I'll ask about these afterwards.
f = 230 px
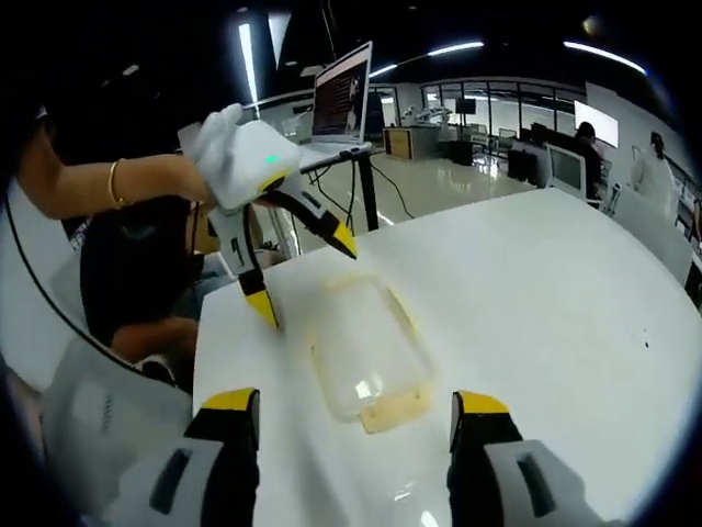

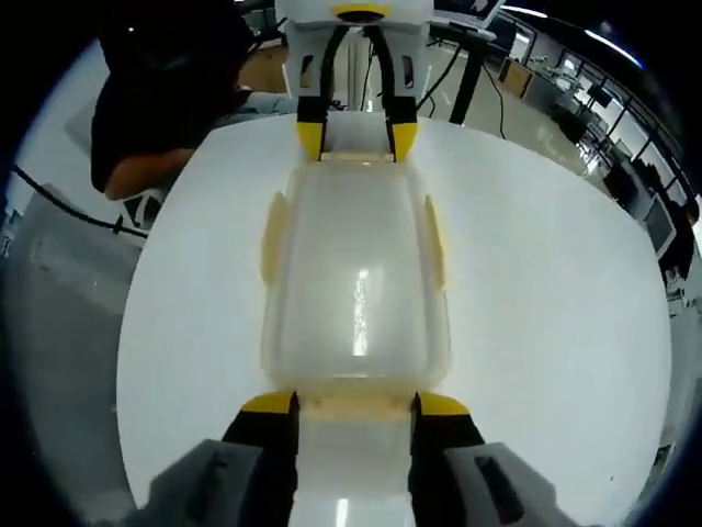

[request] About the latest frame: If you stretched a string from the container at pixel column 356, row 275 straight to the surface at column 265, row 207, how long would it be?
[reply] around 0.100 m
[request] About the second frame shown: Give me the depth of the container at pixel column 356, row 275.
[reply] around 0.133 m
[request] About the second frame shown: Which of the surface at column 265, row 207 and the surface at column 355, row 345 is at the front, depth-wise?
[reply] the surface at column 355, row 345
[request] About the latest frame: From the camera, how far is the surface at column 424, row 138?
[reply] around 0.216 m
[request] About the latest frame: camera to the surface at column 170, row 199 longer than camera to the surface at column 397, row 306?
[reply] yes
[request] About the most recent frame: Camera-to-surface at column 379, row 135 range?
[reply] around 0.214 m
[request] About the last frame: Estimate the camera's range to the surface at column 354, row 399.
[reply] around 0.108 m
